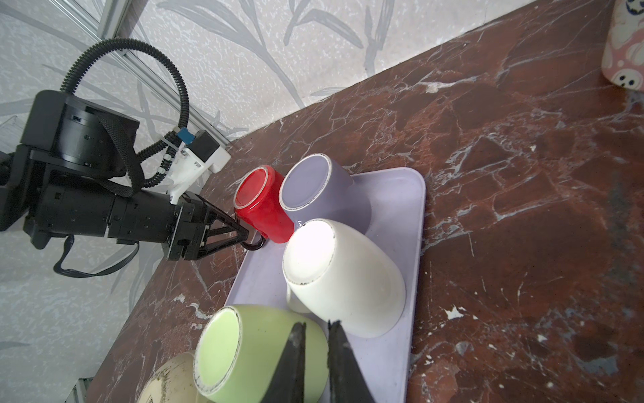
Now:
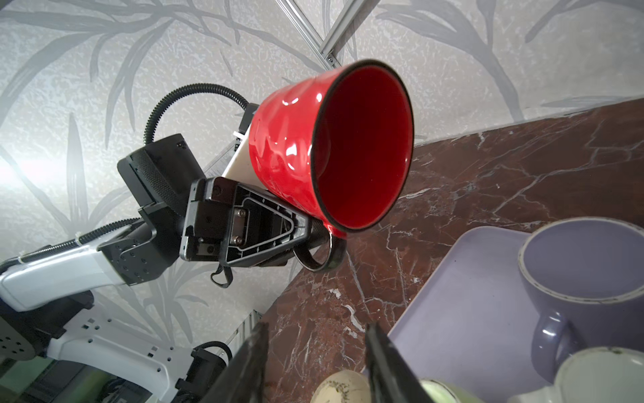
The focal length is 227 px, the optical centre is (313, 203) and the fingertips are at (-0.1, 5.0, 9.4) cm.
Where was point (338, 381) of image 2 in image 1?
[161, 370]
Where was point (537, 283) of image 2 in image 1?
[286, 207]
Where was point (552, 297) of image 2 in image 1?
[292, 211]
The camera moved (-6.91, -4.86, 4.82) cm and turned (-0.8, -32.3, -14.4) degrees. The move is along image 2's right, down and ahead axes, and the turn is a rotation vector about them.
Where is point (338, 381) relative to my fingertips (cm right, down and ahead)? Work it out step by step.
Match in image 1: (161, 370)
Lens distortion: small
Corrected for the turn = (161, 370) rotated by (0.8, 32.3, 14.4) degrees = (279, 313)
Shift in y = 313 - 381 = -68 px
Pixels from centre = 313 - 203 = 110 px
Depth = (focal length × move down - pixels from centre × move ahead) / shift = (227 × (-4.86) - 110 × 4.82) / (-68) = (-1103.22 - 530.2) / (-68) = -1633.42 / (-68) = 24.0 cm
Right of the camera ≈ 2.7 cm
Down from the camera ≈ 17.7 cm
Offset = (right, down, depth) - fingertips = (2.7, 17.7, 24.0) - (-0.1, 5.0, 9.4) = (2.8, 12.7, 14.6) cm
Between the fingers? no
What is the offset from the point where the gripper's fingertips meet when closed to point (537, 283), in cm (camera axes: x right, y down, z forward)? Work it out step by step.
Match in image 1: (286, 207)
Lens distortion: small
Corrected for the turn = (286, 207) rotated by (0.8, 32.3, 14.4) degrees = (420, 214)
Shift in x = 420 - 537 = -117 px
Pixels from centre = 420 - 313 = 107 px
Depth = (focal length × move right - pixels from centre × move ahead) / shift = (227 × (-6.91) - 107 × 4.82) / (-117) = (-1568.57 - 515.74) / (-117) = -2084.31 / (-117) = 17.8 cm
Right of the camera ≈ 17.6 cm
Down from the camera ≈ 5.9 cm
Offset = (right, down, depth) - fingertips = (17.6, 5.9, 17.8) - (-0.1, 5.0, 9.4) = (17.7, 0.9, 8.4) cm
Between the fingers? no
